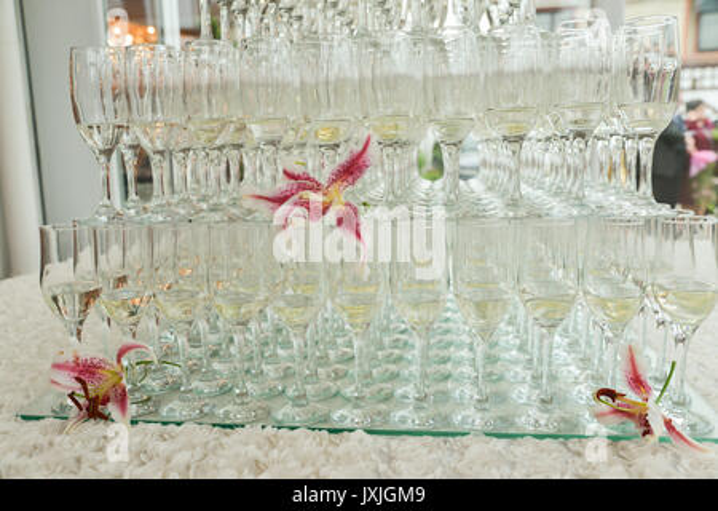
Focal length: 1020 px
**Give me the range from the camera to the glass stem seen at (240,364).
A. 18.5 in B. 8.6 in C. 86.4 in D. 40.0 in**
D

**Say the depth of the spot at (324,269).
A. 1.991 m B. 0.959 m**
B

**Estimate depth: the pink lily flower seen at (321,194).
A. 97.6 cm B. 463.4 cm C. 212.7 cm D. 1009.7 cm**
A

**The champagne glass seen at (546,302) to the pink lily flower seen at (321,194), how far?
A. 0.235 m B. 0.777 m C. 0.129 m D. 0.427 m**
A

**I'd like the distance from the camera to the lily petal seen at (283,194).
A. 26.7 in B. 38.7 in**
B

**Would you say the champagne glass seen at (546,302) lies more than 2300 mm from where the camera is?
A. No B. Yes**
A

